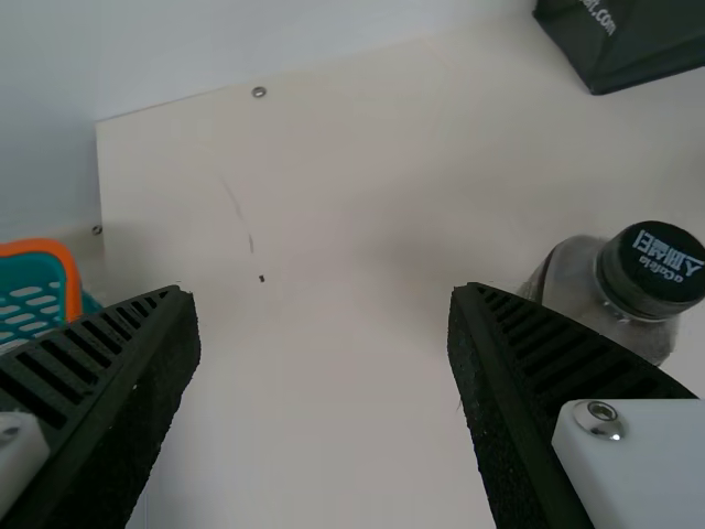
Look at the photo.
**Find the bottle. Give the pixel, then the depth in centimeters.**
(617,287), 18.1 cm

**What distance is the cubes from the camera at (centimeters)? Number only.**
not in the image

